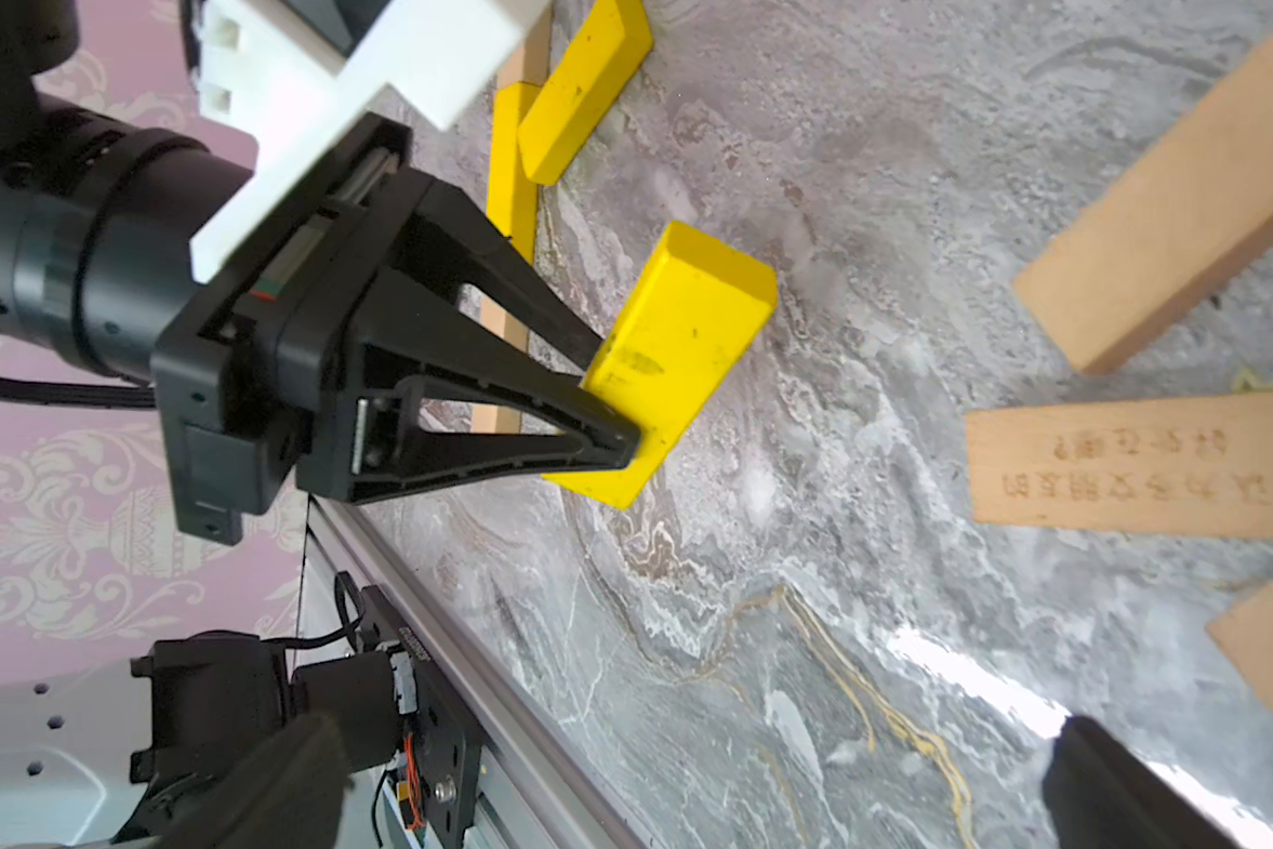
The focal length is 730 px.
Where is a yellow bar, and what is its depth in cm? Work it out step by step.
Pixel: (702, 302)
Edge pixels: (605, 343), (707, 399)
Apparent size = √((707 − 605)² + (399 − 343)²) = 116 px
True size ≈ 3.0 cm
Distance = focal length × true size / apparent size = 730 × 3.0 / 116 = 18.9 cm
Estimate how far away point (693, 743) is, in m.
0.26
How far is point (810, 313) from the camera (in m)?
0.23
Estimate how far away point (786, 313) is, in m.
0.24
